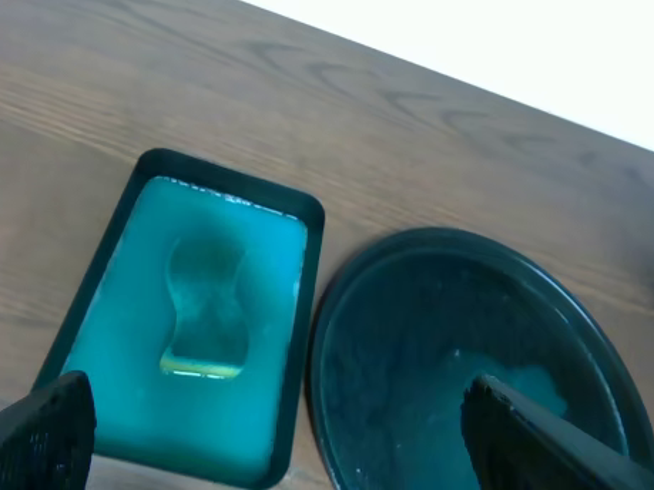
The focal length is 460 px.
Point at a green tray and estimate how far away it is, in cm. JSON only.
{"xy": [128, 391], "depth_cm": 36.6}
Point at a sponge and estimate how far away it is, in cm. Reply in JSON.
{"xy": [205, 312], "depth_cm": 40.5}
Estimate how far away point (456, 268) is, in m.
0.524
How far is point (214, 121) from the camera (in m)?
0.543
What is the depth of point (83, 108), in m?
0.503
